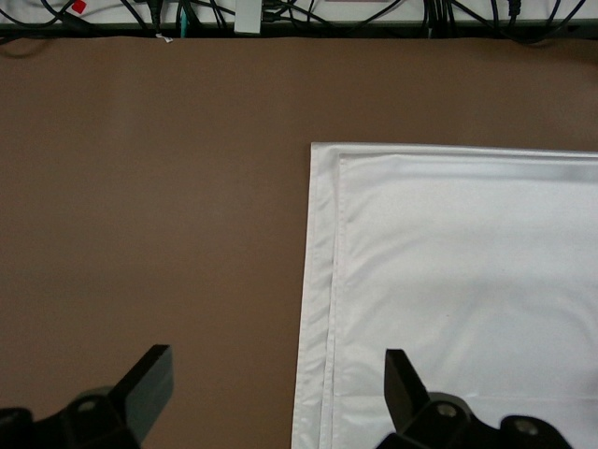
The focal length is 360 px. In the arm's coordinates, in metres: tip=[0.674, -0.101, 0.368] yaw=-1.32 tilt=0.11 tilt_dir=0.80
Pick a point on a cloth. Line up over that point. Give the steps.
Cloth: at (451, 254)
Spot straight below the gripper: (310, 271)
Error right in the picture ≈ 0.204 m
Error up in the picture ≈ 0.022 m
Picture right, in the arm's axes = (cos(yaw), sin(yaw)) = (cos(-1.32), sin(-1.32)) = (0.248, -0.969)
Picture up, in the arm's axes = (-sin(yaw), cos(yaw)) = (0.969, 0.248)
Move = error right * picture right + error up * picture up = 0.204 * (0.248, -0.969) + 0.022 * (0.969, 0.248) = (0.072, -0.192) m
Target = tip + move = (0.674, -0.101) + (0.072, -0.192) = (0.746, -0.293) m
Length of the move = sqrt(0.072^2 + (-0.192)^2) = 0.205 m
Lined up before moving (within 0.02 m)? 0.205 >= 0.02, so no
